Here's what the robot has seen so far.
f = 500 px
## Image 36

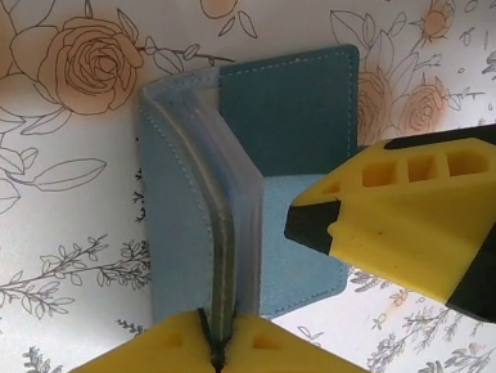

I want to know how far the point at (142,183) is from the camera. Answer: 0.151 meters.
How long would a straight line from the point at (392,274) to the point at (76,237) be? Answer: 0.099 meters.
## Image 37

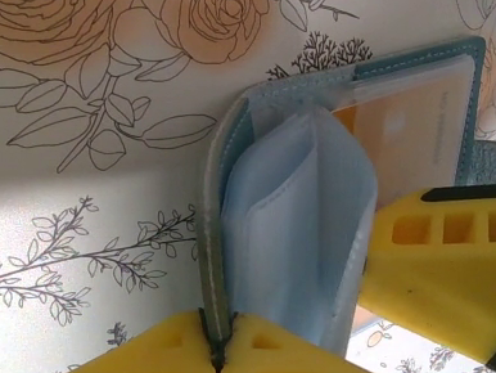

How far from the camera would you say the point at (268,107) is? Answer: 0.132 meters.
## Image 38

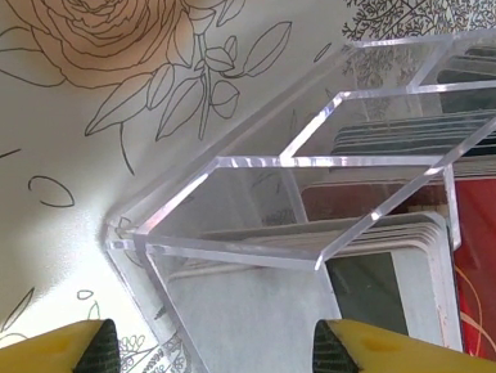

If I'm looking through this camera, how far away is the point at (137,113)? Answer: 0.107 meters.
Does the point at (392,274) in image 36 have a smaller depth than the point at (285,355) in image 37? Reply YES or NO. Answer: NO.
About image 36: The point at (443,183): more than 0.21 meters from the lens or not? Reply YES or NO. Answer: NO.
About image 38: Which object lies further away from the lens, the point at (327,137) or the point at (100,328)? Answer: The point at (327,137).
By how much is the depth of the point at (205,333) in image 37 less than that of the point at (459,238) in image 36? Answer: 0.066 meters.
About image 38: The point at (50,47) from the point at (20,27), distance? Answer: 0.007 meters.
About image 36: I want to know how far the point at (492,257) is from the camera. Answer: 0.154 meters.
